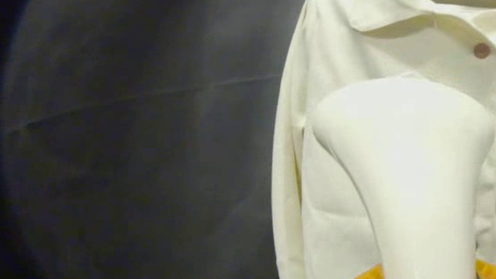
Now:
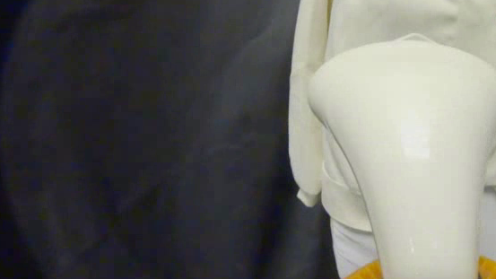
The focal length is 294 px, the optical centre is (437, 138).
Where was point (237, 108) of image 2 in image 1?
[233, 263]
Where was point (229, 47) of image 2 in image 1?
[215, 210]
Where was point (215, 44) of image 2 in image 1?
[202, 207]
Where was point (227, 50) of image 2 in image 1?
[214, 213]
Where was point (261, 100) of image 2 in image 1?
[254, 257]
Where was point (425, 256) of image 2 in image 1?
moved
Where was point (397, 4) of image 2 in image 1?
[362, 226]
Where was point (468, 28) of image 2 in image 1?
hidden
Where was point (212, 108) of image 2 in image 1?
[210, 263]
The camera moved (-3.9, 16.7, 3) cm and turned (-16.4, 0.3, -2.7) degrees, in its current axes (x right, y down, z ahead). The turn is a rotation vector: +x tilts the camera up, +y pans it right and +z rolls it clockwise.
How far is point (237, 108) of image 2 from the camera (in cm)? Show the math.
Match in image 1: (233, 263)
Lens distortion: too large to triangulate
Depth ≈ 37.6 cm
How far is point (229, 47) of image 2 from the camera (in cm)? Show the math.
Match in image 1: (215, 210)
Lens distortion: too large to triangulate
Depth ≈ 34.1 cm
